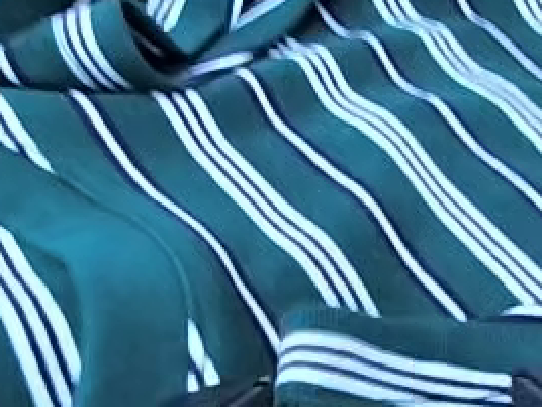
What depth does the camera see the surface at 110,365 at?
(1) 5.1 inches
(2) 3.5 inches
(1)
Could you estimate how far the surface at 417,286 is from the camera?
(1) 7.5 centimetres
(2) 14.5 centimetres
(2)
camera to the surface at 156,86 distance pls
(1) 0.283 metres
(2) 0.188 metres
(2)
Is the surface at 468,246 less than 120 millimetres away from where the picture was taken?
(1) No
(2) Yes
(1)
